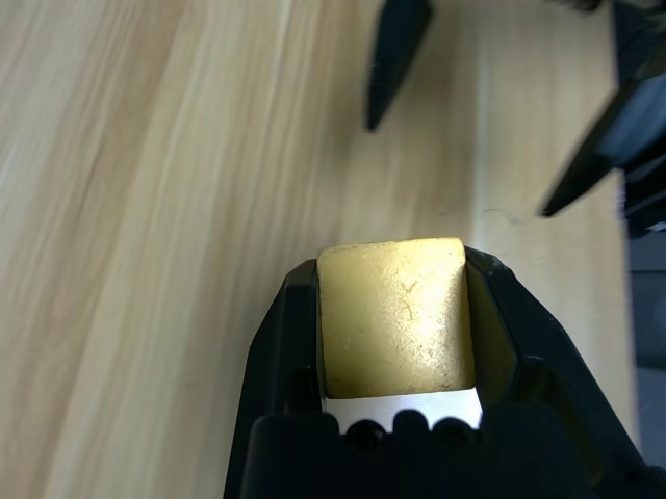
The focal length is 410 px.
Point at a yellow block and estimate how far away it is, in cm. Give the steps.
Position in the image: (396, 338)
Edge pixels: (389, 243), (401, 393)
Span in the image = sqrt((401 - 389)^2 + (393 - 243)^2) = 150 px
Actual span: about 3.8 cm
Distance = focal length * actual span / span in the image = 410 * 3.8 / 150 = 10.4 cm
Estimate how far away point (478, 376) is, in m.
0.101
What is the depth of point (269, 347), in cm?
8.8
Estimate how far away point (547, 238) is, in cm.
24.8
